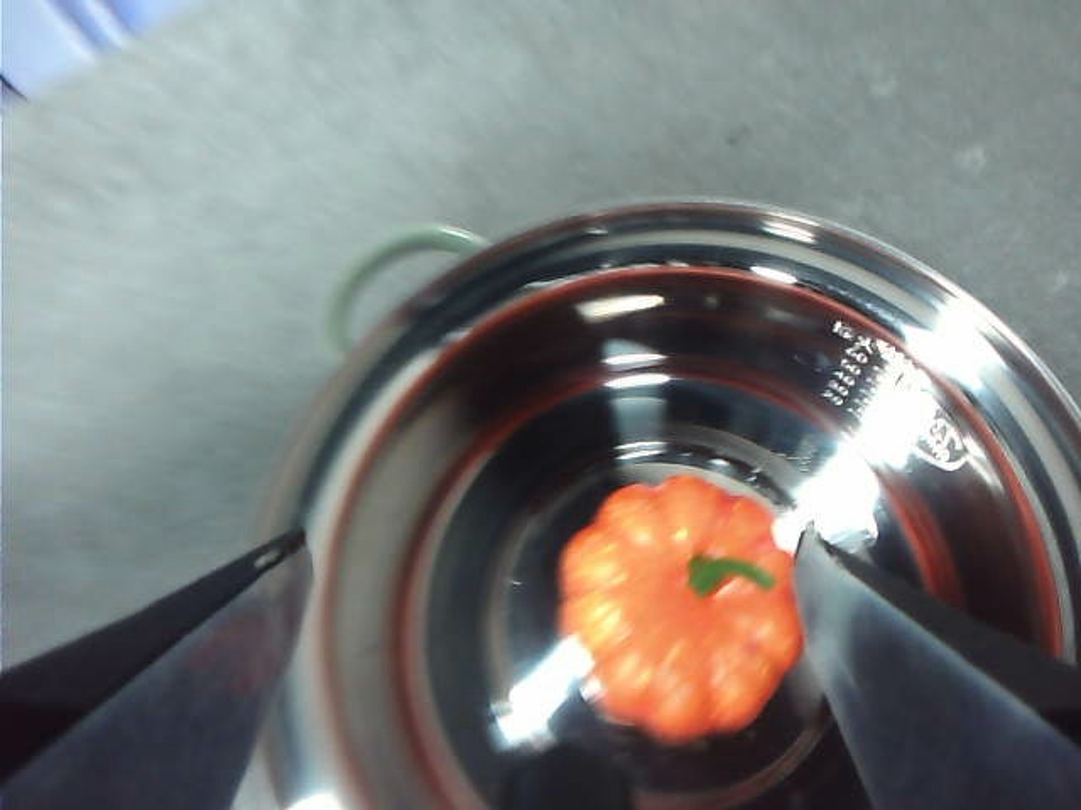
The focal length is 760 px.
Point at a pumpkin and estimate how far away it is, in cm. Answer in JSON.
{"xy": [679, 604], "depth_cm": 22.7}
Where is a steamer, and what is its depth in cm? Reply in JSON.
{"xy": [424, 424], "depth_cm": 25.5}
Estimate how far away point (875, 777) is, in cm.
10.7
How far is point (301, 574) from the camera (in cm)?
12.4
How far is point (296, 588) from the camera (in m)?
0.12
